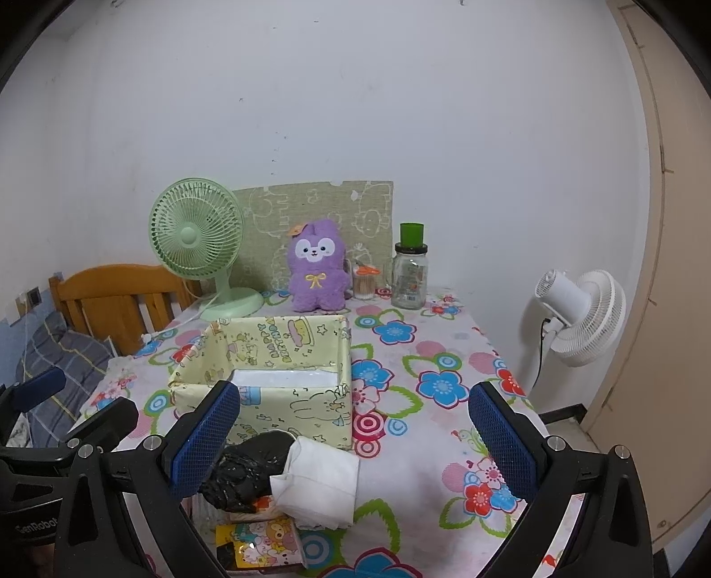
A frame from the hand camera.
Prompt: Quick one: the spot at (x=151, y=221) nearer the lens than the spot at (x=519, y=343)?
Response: Yes

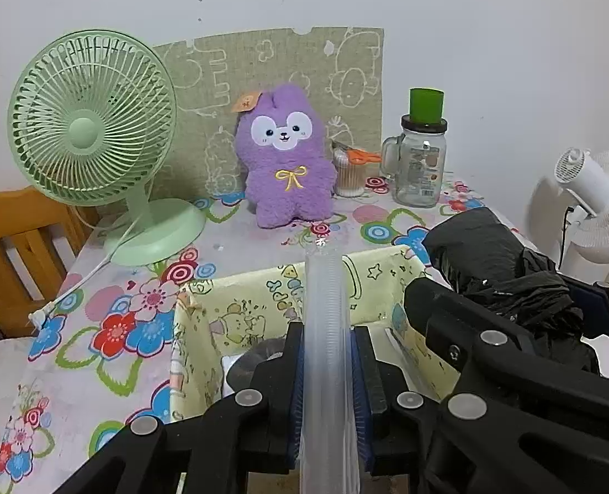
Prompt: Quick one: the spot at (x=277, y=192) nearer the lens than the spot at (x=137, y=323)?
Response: No

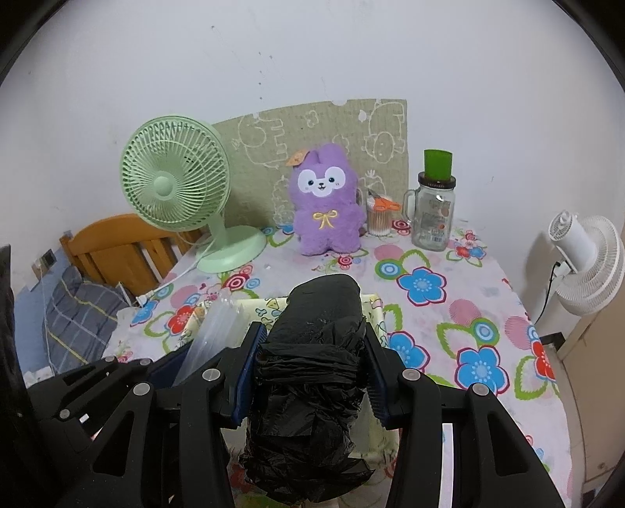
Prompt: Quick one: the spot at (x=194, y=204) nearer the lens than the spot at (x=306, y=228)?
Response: Yes

